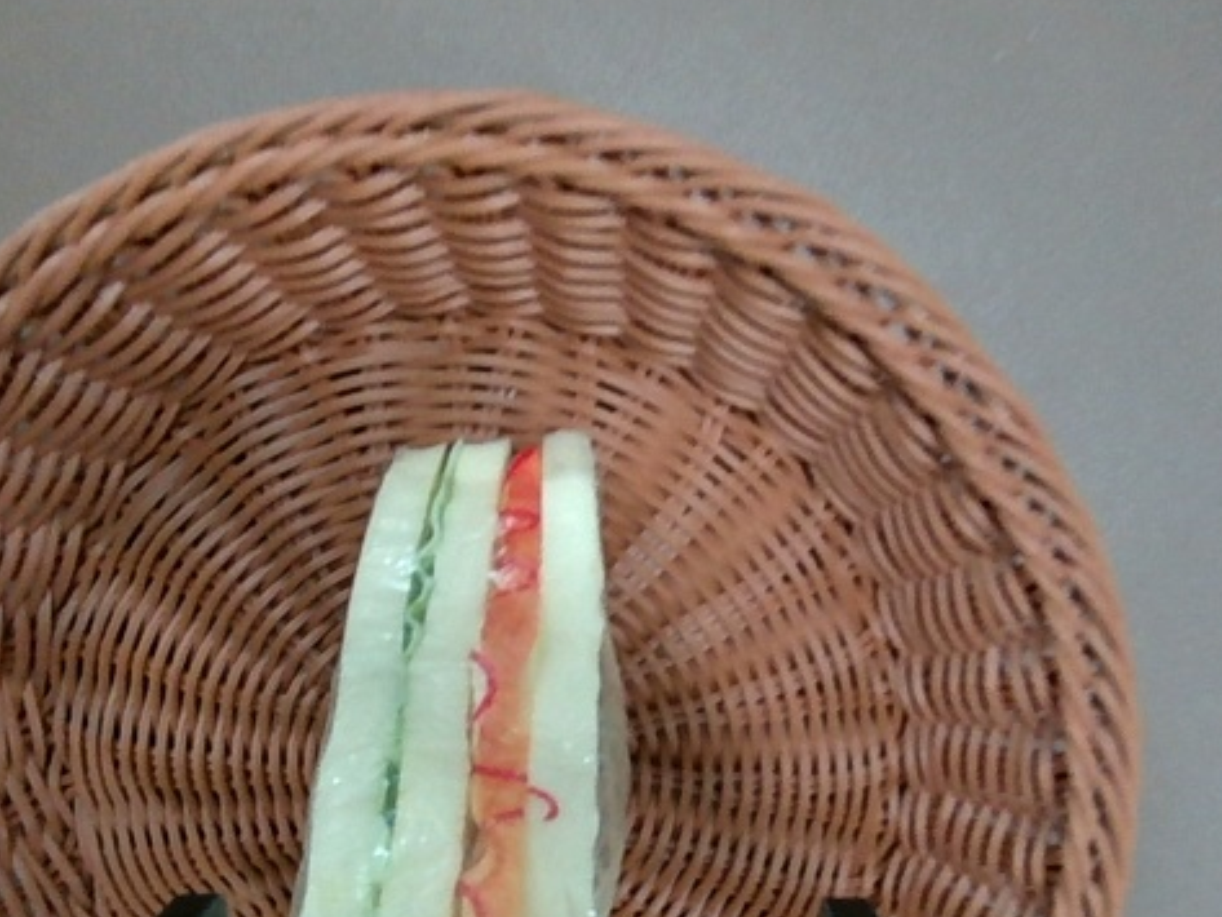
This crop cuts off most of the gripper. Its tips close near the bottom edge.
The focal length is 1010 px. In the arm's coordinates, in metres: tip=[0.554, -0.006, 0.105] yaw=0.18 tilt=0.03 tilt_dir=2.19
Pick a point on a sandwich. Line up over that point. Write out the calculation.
Sandwich: pixel (463, 812)
Going straight down, the gripper lands at: (532, 912)
Error right in the image ≈ -0.011 m
Error up in the image ≈ 0.015 m
Image right, in the arm's axes = (cos(yaw), sin(yaw)) = (cos(0.18), sin(0.18)) = (0.984, 0.179)
Image up, in the arm's axes = (-sin(yaw), cos(yaw)) = (-0.179, 0.984)
Move = error right * image right + error up * image up = -0.011 * (0.984, 0.179) + 0.015 * (-0.179, 0.984) = (-0.014, 0.013) m
Target = tip + move = (0.554, -0.006) + (-0.014, 0.013) = (0.540, 0.007) m
Distance to move = sqrt((-0.014)^2 + 0.013^2) = 0.019 m
Already lined up (within 0.02 m)? 0.019 < 0.02, so yes
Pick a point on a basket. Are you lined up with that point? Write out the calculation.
Basket: pixel (859, 556)
Going straight down, the gripper lands at: (532, 912)
Error right in the image ≈ 0.074 m
Error up in the image ≈ 0.049 m
Image right, in the arm's axes = (cos(yaw), sin(yaw)) = (cos(0.18), sin(0.18)) = (0.984, 0.179)
Image up, in the arm's axes = (-sin(yaw), cos(yaw)) = (-0.179, 0.984)
Move = error right * image right + error up * image up = 0.074 * (0.984, 0.179) + 0.049 * (-0.179, 0.984) = (0.064, 0.061) m
Target = tip + move = (0.554, -0.006) + (0.064, 0.061) = (0.618, 0.055) m
Distance to move = sqrt(0.064^2 + 0.061^2) = 0.088 m
Lined up (within 0.02 m)? 0.088 >= 0.02, so no
